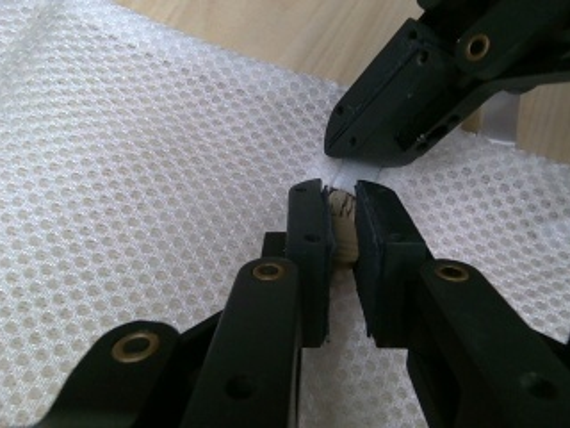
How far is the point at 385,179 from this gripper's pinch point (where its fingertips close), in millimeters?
21

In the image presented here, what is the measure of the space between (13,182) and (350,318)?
106 millimetres

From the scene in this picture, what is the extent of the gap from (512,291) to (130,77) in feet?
0.44

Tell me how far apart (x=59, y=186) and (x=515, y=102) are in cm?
15.0

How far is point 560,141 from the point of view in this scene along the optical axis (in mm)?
126

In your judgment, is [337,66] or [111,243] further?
[337,66]

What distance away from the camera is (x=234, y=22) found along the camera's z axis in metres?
0.14

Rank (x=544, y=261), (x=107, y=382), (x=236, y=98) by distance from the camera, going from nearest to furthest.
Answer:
(x=107, y=382), (x=544, y=261), (x=236, y=98)

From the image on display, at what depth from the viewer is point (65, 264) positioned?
0.371 ft

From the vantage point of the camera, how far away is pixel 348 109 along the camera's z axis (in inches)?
4.03

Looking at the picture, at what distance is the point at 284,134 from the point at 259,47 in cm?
3.6

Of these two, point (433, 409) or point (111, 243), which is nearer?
point (433, 409)

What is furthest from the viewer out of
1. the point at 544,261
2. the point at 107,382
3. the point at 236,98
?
the point at 236,98

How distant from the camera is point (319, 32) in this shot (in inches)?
5.50

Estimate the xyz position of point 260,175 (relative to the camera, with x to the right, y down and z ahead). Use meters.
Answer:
(-0.007, -0.012, 0.121)

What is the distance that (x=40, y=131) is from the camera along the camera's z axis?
12.5 cm

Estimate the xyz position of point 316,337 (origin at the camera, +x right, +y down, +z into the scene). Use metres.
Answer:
(0.006, 0.024, 0.074)

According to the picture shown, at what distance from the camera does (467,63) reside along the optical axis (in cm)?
7.5

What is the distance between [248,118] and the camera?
12.8cm

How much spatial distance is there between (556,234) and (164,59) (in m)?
0.14

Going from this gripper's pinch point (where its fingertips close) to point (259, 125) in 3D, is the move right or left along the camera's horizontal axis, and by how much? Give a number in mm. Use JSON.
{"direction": "left", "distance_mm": 27}

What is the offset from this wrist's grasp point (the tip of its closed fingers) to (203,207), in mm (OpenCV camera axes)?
(-42, -4, 7)

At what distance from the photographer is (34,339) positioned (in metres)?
0.11

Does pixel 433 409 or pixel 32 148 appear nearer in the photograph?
pixel 433 409

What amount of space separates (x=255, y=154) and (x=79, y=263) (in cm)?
6.0

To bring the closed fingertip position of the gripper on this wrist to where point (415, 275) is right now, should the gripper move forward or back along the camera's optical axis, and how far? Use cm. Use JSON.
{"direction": "back", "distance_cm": 4.0}

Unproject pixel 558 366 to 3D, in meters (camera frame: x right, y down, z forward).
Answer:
(0.035, 0.019, 0.046)
